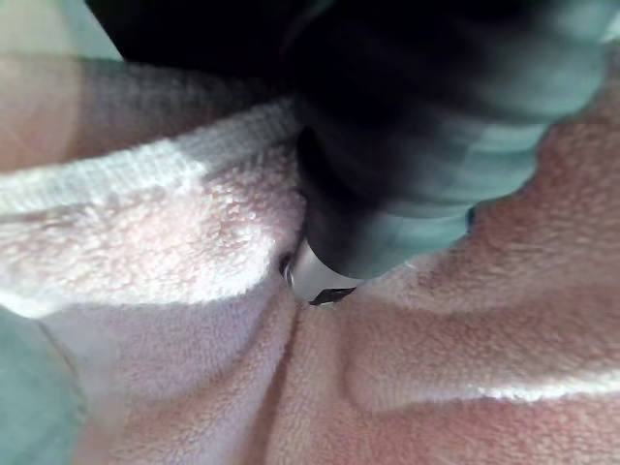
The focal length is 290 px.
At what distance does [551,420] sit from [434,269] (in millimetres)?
51

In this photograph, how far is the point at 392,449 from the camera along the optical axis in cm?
9.4

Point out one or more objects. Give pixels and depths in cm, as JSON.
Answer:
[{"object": "dark cover", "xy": [418, 173], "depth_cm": 5.7}]

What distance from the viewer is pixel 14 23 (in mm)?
118

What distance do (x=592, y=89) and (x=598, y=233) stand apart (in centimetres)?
5.2

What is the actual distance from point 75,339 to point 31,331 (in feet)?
0.06

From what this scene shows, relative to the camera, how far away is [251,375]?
0.330 ft

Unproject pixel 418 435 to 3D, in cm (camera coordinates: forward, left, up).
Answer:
(9.2, -3.2, -6.2)

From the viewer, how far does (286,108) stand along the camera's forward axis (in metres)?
0.09

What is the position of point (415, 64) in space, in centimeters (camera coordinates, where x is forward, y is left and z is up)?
(4.7, -1.6, 2.8)

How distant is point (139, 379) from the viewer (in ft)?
0.34

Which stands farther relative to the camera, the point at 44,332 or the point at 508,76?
the point at 44,332

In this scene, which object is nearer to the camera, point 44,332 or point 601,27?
point 601,27

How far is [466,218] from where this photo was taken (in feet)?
0.23

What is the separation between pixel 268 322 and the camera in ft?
0.33

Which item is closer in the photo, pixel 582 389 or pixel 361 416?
pixel 582 389

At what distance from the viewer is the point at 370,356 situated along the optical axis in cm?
9.9

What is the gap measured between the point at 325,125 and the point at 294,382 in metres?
0.09
